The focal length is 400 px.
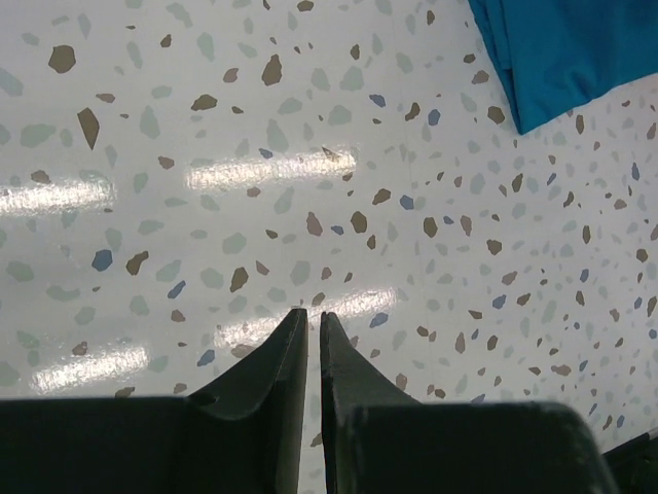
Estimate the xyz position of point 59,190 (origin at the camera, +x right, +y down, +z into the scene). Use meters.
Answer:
(-0.186, -0.040, 0.266)

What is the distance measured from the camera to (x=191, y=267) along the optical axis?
29.9 centimetres

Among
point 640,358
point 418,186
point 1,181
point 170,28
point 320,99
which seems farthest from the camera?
point 640,358

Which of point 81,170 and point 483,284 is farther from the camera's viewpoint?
point 483,284

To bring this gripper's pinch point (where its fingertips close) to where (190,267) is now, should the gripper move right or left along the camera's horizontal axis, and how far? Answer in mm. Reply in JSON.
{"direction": "left", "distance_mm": 100}

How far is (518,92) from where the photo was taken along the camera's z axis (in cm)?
37.7

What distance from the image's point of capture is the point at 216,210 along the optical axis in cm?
30.2

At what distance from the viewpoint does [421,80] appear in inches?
13.93

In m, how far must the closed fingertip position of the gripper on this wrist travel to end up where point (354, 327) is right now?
0.21

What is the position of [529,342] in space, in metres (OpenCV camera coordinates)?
(0.206, 0.097, 0.422)

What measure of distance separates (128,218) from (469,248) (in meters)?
0.29

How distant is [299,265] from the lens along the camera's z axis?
0.33 meters

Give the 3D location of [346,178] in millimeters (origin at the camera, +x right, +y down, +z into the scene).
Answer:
(9, -60, 337)

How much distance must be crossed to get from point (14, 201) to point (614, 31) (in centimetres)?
48.6

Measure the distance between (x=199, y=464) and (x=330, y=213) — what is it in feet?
1.00

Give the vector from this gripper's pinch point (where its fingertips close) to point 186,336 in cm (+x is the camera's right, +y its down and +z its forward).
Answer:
(-10.4, 4.0, 15.3)

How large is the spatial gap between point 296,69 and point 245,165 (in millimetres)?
87

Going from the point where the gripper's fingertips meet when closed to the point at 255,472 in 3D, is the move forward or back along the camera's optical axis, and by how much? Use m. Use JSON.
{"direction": "back", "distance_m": 0.093}

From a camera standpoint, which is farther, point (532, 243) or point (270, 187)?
point (532, 243)

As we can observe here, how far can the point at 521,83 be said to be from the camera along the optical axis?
0.38m

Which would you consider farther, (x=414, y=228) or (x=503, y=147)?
(x=503, y=147)

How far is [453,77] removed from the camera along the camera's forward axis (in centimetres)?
36.5

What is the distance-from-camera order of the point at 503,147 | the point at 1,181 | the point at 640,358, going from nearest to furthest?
the point at 1,181
the point at 503,147
the point at 640,358

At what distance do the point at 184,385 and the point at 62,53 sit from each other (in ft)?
0.81

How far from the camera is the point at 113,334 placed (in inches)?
11.19

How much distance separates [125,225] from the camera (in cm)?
28.2

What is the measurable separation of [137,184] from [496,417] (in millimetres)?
299
